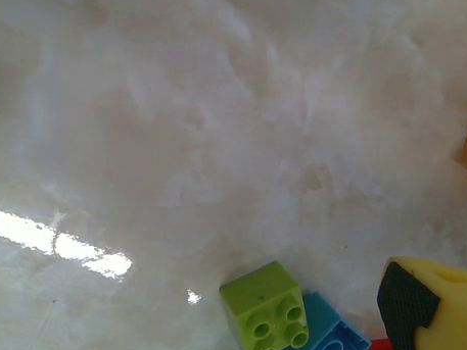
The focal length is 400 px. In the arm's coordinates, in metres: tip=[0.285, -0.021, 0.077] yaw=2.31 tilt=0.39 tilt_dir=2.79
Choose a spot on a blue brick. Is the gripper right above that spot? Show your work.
Blue brick: pixel (334, 346)
Spot straight below the gripper: (121, 172)
Gap right in the picture ≈ 0.096 m
Gap up in the picture ≈ -0.095 m
Picture right, in the arm's axes = (cos(yaw), sin(yaw)) = (cos(2.31), sin(2.31)) = (-0.674, 0.739)
Picture up, in the arm's axes = (-sin(yaw), cos(yaw)) = (-0.739, -0.674)
Move = gap right × picture right + gap up × picture up = 0.096 × (-0.674, 0.739) + (-0.095) × (-0.739, -0.674) = (0.006, 0.135) m
Goal = tip + move = (0.285, -0.021) + (0.006, 0.135) = (0.291, 0.114) m
Distance to move = √(0.006² + 0.135²) = 0.135 m
Lined up (within 0.02 m)? 0.135 ≥ 0.02, so no
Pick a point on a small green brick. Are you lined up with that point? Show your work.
Small green brick: pixel (264, 303)
Spot straight below the gripper: (121, 172)
Gap right in the picture ≈ 0.056 m
Gap up in the picture ≈ -0.060 m
Picture right, in the arm's axes = (cos(yaw), sin(yaw)) = (cos(2.31), sin(2.31)) = (-0.674, 0.739)
Picture up, in the arm's axes = (-sin(yaw), cos(yaw)) = (-0.739, -0.674)
Move = gap right × picture right + gap up × picture up = 0.056 × (-0.674, 0.739) + (-0.060) × (-0.739, -0.674) = (0.007, 0.082) m
Goal = tip + move = (0.285, -0.021) + (0.007, 0.082) = (0.292, 0.061) m
Distance to move = √(0.007² + 0.082²) = 0.082 m
Lined up (within 0.02 m)? 0.082 ≥ 0.02, so no
